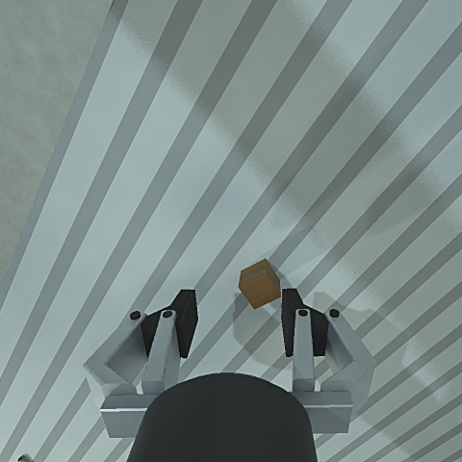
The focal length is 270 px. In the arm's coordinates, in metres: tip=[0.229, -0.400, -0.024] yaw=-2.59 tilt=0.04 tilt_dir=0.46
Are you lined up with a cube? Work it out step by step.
Cube: pixel (260, 284)
Where the gripper would land: (241, 290)
Gap right in the picture ≈ 0.011 m
Gap up in the picture ≈ 0.005 m
Picture right, in the arm's axes = (cos(yaw), sin(yaw)) = (cos(-2.59), sin(-2.59)) = (-0.852, -0.524)
Picture up, in the arm's axes = (-sin(yaw), cos(yaw)) = (0.524, -0.852)
Move = gap right × picture right + gap up × picture up = 0.011 × (-0.852, -0.524) + 0.005 × (0.524, -0.852) = (-0.007, -0.010) m
Goal = tip + move = (0.229, -0.400) + (-0.007, -0.010) = (0.222, -0.410) m
Length of the move = √((-0.007)² + (-0.010)²) = 0.012 m
Lined up (within 0.02 m)? 0.012 < 0.02, so yes
